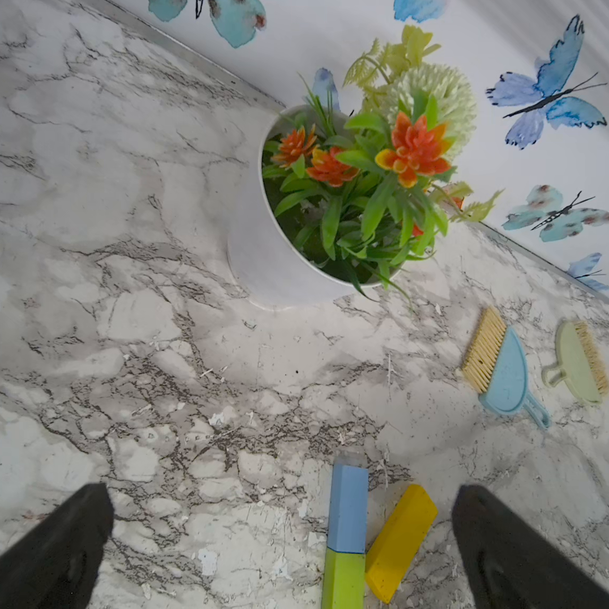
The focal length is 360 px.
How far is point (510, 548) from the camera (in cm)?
7.2
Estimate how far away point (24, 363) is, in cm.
23.6
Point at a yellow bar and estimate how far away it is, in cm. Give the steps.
Location: (406, 528)
Endpoints: (380, 532), (417, 552)
Apparent size = sqrt((417 - 380)^2 + (552 - 532)^2) = 42 px
Actual size: about 3.8 cm
Distance = focal length * actual size / apparent size = 360 * 3.8 / 42 = 32.6 cm
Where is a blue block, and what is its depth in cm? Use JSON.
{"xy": [350, 479], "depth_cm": 30.8}
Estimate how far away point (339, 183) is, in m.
0.20
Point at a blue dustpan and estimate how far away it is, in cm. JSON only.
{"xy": [505, 397], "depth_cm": 44.8}
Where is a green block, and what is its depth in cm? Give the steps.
Location: (343, 565)
Endpoints: (324, 578), (364, 581)
Apparent size = sqrt((364 - 324)^2 + (581 - 578)^2) = 40 px
Actual size: about 3.4 cm
Distance = focal length * actual size / apparent size = 360 * 3.4 / 40 = 30.6 cm
